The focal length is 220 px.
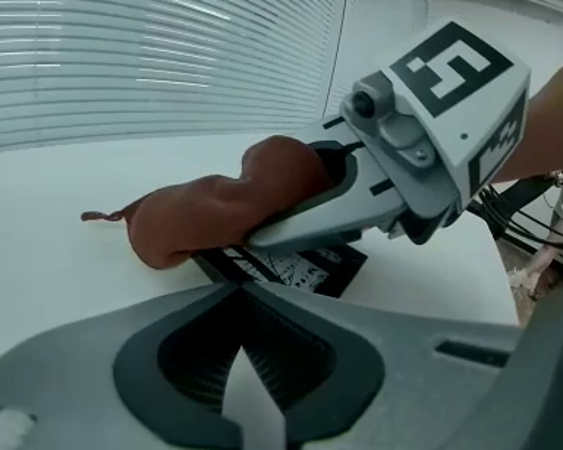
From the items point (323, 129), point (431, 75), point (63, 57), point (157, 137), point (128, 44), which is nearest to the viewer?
point (431, 75)

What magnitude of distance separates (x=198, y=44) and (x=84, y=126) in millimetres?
300

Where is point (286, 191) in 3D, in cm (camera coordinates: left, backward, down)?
(-0.4, -14.5, -2.2)

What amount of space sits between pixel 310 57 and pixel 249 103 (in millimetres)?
299

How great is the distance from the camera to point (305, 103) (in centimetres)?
71.7

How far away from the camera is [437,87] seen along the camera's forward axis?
9.7 cm

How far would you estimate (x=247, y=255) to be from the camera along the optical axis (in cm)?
16.3

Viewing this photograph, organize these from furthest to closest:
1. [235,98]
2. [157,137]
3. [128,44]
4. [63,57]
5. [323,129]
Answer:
[235,98]
[157,137]
[128,44]
[63,57]
[323,129]

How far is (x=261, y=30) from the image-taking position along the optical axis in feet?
1.421

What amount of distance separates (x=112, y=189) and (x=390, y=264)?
1.071ft

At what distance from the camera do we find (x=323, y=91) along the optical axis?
74.7 cm

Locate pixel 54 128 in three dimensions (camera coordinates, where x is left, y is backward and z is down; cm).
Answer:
(40.4, -24.6, -15.5)

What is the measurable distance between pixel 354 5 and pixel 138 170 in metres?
1.006

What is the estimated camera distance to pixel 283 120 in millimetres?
680

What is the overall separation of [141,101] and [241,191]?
394mm

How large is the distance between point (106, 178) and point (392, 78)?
0.304 m

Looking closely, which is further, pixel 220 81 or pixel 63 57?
pixel 220 81

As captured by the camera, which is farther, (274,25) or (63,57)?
(274,25)

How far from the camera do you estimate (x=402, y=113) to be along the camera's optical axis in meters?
0.117

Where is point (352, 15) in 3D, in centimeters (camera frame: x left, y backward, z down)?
(-32.5, -63.4, -80.7)

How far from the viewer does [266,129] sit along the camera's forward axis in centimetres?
64.2

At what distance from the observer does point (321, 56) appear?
0.648 metres

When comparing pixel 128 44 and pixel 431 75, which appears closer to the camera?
pixel 431 75
